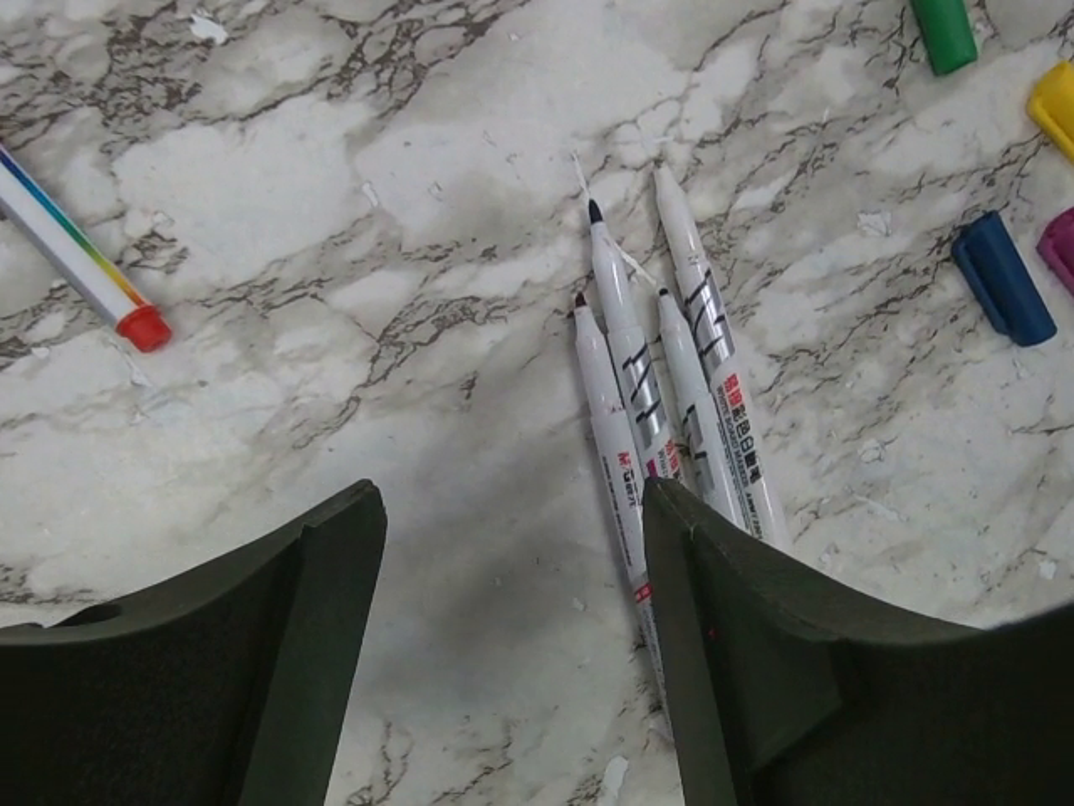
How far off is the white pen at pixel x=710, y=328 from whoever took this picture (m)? 0.178 m
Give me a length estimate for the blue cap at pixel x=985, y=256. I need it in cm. 4.1 cm
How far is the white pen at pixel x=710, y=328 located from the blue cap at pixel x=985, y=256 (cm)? 9.0 cm
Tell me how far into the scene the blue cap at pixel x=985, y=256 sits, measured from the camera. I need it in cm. 19.2 cm
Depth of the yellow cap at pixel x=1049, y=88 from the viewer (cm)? 19.9 cm
